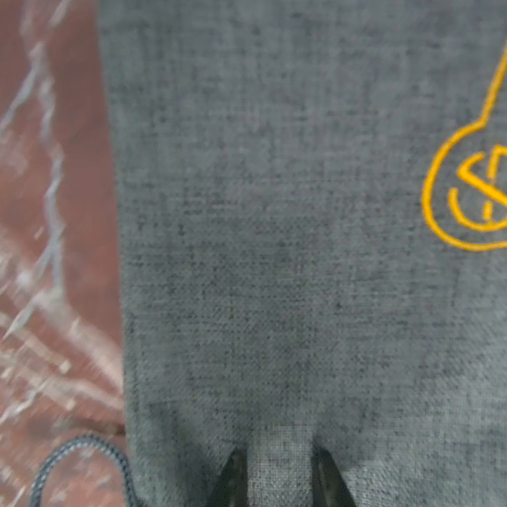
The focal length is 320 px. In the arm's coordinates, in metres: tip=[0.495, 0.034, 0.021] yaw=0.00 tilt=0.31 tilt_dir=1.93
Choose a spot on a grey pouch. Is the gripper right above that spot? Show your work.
Grey pouch: at (372, 324)
Spot straight below the gripper: (278, 468)
Offset right in the picture ≈ 0.024 m
Offset up in the picture ≈ 0.043 m
Picture right, in the arm's axes = (cos(yaw), sin(yaw)) = (cos(0.00), sin(0.00)) = (1.000, 0.000)
Picture up, in the arm's axes = (-sin(yaw), cos(yaw)) = (0.000, 1.000)
Move = offset right × picture right + offset up × picture up = 0.024 × (1.000, 0.000) + 0.043 × (0.000, 1.000) = (0.024, 0.043) m
Target = tip + move = (0.495, 0.034) + (0.024, 0.043) = (0.519, 0.077) m
Length of the move = √(0.024² + 0.043²) = 0.049 m
Lined up (within 0.02 m)? 0.049 ≥ 0.02, so no
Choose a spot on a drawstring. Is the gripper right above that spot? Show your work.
Drawstring: at (84, 441)
Spot straight below the gripper: (278, 468)
Offset right in the picture ≈ -0.063 m
Offset up in the picture ≈ 0.002 m
Picture right, in the arm's axes = (cos(yaw), sin(yaw)) = (cos(0.00), sin(0.00)) = (1.000, 0.000)
Picture up, in the arm's axes = (-sin(yaw), cos(yaw)) = (0.000, 1.000)
Move = offset right × picture right + offset up × picture up = -0.063 × (1.000, 0.000) + 0.002 × (0.000, 1.000) = (-0.063, 0.002) m
Target = tip + move = (0.495, 0.034) + (-0.063, 0.002) = (0.432, 0.036) m
Length of the move = √((-0.063)² + 0.002²) = 0.063 m
Lined up (within 0.02 m)? 0.063 ≥ 0.02, so no
